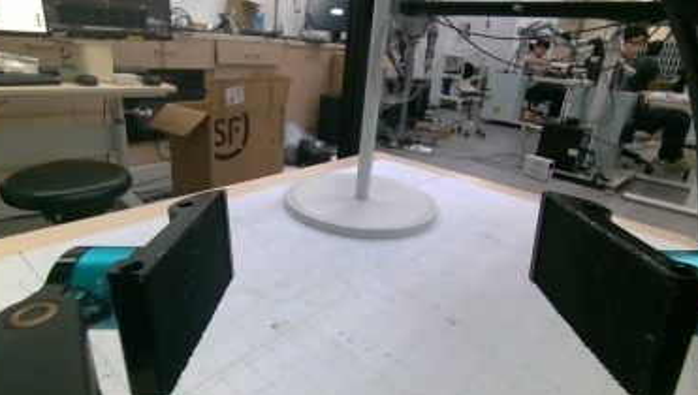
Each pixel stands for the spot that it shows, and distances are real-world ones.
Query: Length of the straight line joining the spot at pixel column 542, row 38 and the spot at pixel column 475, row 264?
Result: They're about 4.99 m apart.
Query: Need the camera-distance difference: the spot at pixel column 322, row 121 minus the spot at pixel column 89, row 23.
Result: Around 1.80 m deeper.
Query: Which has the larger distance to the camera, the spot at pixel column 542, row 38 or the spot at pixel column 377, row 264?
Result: The spot at pixel column 542, row 38 is the more distant one.
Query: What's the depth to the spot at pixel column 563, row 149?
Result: Roughly 3.03 m.
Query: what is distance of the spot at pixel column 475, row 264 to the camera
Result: It's roughly 0.44 m from the lens.
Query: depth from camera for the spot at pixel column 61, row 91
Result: 1.31 m.
